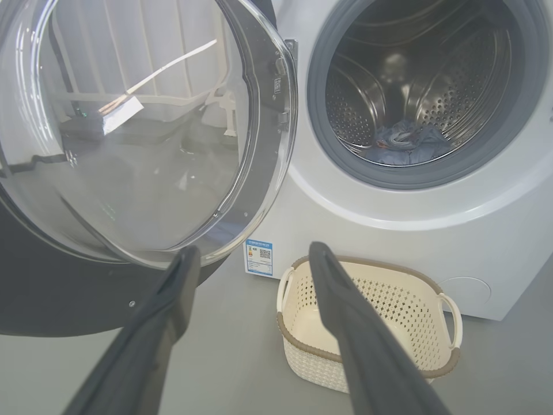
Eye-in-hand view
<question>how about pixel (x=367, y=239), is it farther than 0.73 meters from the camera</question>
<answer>No</answer>
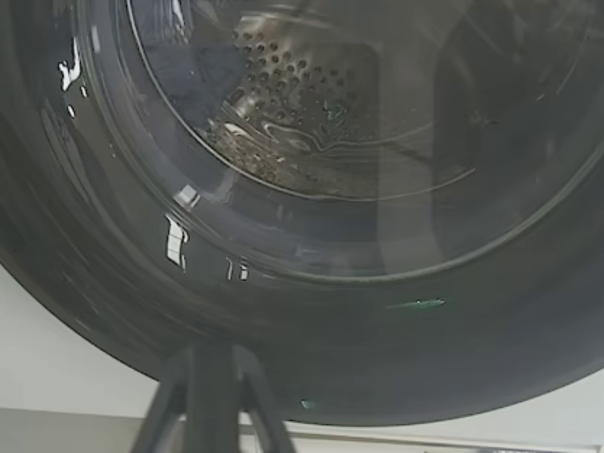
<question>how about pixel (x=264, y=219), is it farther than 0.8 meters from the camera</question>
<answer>No</answer>
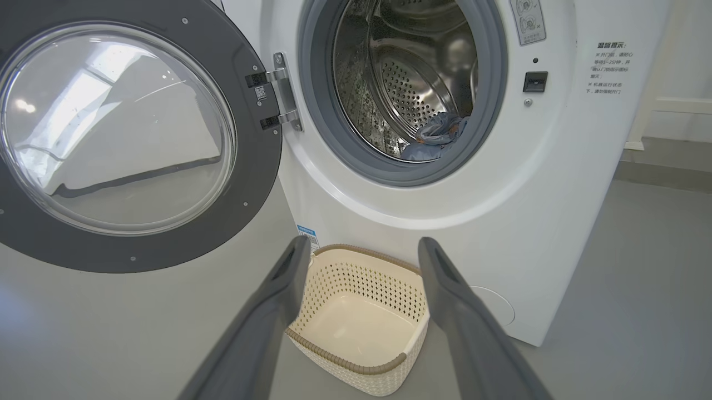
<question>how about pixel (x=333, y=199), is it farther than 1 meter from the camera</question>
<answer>No</answer>
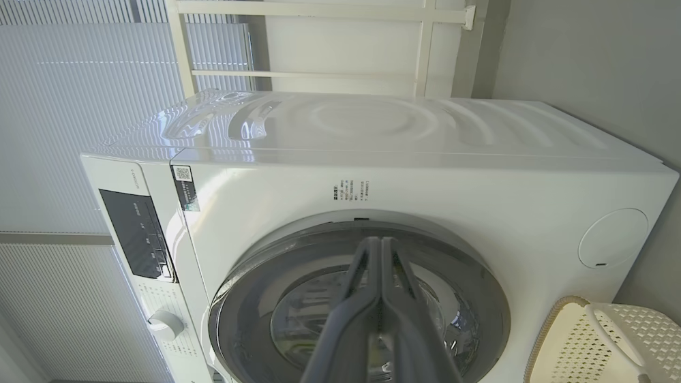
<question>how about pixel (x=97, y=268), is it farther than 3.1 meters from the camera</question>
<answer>No</answer>
